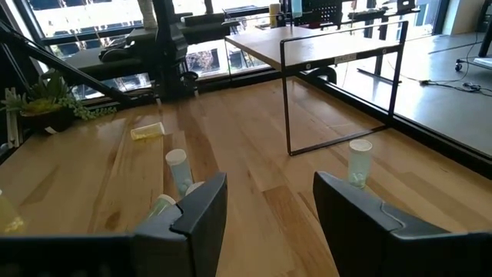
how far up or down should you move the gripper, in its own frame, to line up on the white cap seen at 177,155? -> Down 3.2 in
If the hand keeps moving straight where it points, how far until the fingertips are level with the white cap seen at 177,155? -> 8.2 in
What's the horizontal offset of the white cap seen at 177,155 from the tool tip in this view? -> Left 4.4 in
